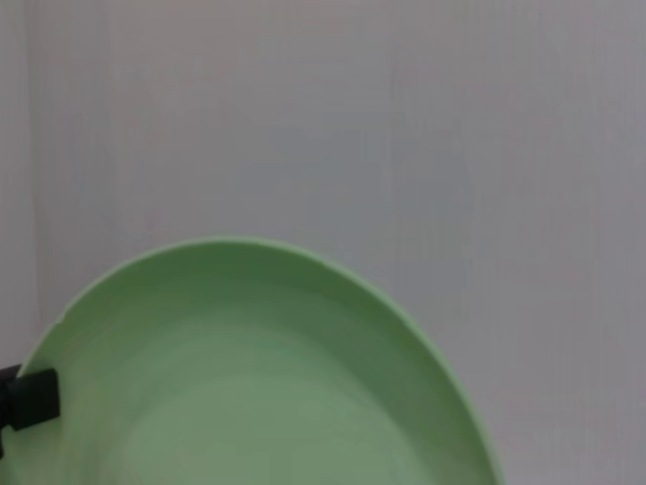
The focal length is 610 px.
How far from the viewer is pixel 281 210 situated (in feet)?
1.356

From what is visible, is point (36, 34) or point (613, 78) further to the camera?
point (36, 34)

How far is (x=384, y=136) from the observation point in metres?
0.386

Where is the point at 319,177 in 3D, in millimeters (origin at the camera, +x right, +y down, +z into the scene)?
(-7, -44, 403)

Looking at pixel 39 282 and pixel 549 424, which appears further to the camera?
pixel 39 282

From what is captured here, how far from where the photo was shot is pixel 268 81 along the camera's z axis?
41.2cm

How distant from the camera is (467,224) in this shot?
14.61 inches

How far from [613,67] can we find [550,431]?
8.23 inches

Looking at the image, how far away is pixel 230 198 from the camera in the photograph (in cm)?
42.7

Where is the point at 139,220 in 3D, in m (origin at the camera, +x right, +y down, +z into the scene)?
(-0.141, -0.017, 0.457)

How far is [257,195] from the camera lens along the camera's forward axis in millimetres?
419

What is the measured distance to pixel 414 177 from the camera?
1.250 feet

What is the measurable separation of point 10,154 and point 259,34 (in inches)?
9.13

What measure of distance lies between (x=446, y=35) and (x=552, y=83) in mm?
68

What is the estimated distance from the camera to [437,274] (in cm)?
37.9

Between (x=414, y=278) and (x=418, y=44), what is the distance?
0.143 metres

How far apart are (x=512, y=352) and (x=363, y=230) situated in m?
0.117

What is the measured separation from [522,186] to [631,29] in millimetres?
99

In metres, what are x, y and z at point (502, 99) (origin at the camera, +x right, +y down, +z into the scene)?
(0.100, -0.084, 0.358)

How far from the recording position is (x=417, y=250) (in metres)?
0.383

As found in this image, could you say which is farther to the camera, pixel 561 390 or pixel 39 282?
pixel 39 282
